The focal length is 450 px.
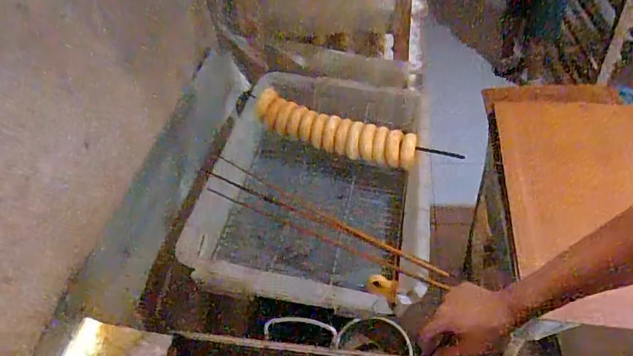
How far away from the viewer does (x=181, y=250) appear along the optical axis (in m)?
0.903

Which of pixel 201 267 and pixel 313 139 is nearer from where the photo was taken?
pixel 201 267

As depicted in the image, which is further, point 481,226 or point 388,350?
point 481,226

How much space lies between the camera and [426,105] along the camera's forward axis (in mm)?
1322

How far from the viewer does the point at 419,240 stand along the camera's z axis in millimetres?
1229

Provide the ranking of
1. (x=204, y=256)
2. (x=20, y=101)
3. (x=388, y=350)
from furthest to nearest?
(x=204, y=256) > (x=388, y=350) > (x=20, y=101)

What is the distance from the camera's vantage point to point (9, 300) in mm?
627

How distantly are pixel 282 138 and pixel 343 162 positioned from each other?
0.168m

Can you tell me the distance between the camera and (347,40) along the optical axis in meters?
1.346

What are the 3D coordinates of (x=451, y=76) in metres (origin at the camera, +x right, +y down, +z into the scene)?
(0.441, -0.329, 1.422)

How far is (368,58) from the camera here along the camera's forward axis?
1.451 metres

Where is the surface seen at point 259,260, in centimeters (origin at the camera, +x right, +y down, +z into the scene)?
(-11.9, 17.4, 94.8)

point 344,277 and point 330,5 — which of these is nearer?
point 344,277

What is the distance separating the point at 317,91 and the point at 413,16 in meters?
0.350

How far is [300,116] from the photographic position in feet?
3.779

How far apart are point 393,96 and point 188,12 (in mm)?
595

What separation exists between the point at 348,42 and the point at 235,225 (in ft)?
2.373

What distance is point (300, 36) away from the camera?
4.033 feet

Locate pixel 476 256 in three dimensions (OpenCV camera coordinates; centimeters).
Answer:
(47.2, 23.0, 127.6)

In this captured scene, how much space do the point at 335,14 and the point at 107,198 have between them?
2.392 ft

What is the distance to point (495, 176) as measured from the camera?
45.26 inches

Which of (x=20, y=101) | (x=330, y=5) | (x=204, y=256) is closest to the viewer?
(x=20, y=101)

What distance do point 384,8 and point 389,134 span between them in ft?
1.160
